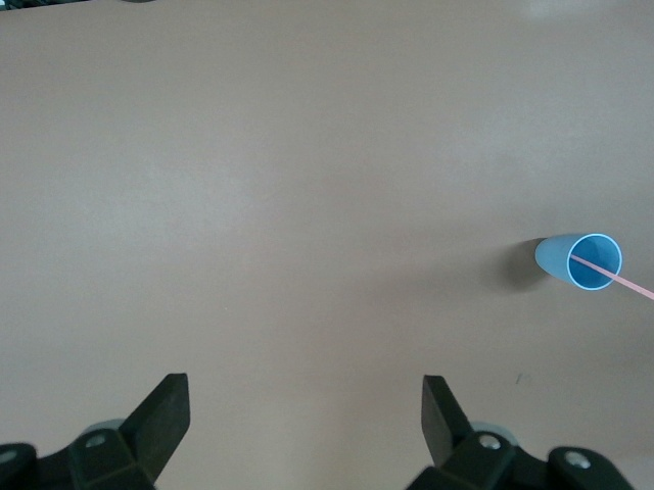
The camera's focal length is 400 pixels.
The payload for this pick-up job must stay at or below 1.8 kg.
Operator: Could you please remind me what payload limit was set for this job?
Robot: The payload limit is 1.8 kg.
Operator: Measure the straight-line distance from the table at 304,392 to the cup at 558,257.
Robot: Just about 0.441 meters.
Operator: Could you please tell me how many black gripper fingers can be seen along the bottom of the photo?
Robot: There are two black gripper fingers.
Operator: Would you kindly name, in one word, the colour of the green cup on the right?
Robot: Blue
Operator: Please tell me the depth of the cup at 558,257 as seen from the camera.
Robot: 0.566 meters or so.
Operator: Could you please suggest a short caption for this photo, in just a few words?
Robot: A cup with a pink straw
